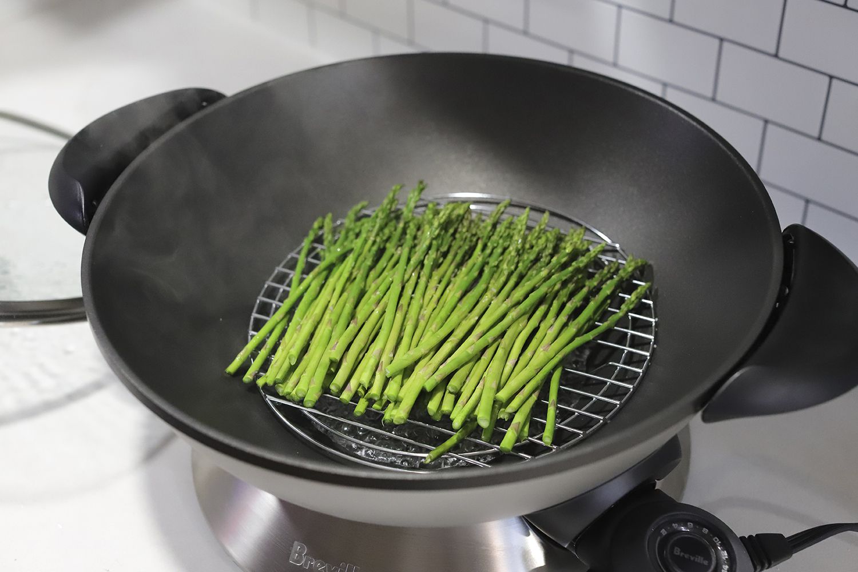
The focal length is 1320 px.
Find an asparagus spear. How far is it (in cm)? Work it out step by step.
Location: (390, 321)
Edges: (372, 398), (418, 195)
Size in the image = sqrt((418 - 372)^2 + (398 - 195)^2) = 208 px
Actual size: about 11.8 cm
Depth = focal length * actual size / size in the image = 1320 * 11.8 / 208 = 74.9 cm
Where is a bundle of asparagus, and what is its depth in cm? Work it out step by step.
Location: (439, 316)
Edges: (236, 357), (641, 295)
Size in the image = sqrt((641 - 236)^2 + (357 - 295)^2) = 410 px
Actual size: about 23.6 cm
Depth = focal length * actual size / size in the image = 1320 * 23.6 / 410 = 76.0 cm
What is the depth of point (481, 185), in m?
0.864
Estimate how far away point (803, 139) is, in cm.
81.6
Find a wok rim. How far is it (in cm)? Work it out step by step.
Location: (446, 474)
Edges: (106, 356), (770, 309)
Size in the image = sqrt((770 - 106)^2 + (356 - 309)^2) = 666 px
Actual size: about 30.2 cm
Depth = focal length * actual size / size in the image = 1320 * 30.2 / 666 = 59.9 cm
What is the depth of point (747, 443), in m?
0.758
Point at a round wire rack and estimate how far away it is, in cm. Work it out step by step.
Location: (420, 433)
Edges: (272, 409), (653, 347)
Size in the image = sqrt((653 - 272)^2 + (409 - 347)^2) = 386 px
Actual size: about 21.4 cm
Depth = focal length * actual size / size in the image = 1320 * 21.4 / 386 = 73.2 cm
